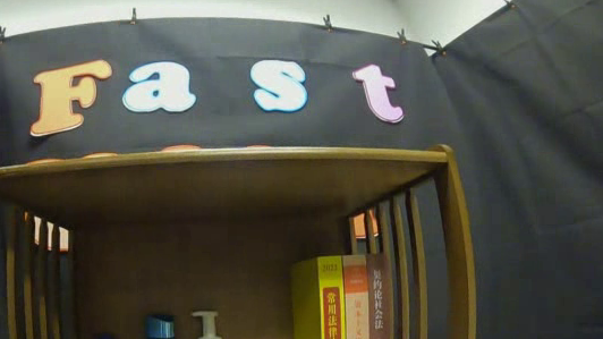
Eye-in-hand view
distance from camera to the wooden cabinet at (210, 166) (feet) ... 1.5
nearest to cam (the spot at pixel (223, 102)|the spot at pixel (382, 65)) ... spot at pixel (223, 102)
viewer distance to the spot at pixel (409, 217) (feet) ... 2.0
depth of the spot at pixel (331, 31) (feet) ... 5.6
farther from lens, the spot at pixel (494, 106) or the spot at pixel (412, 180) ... spot at pixel (494, 106)
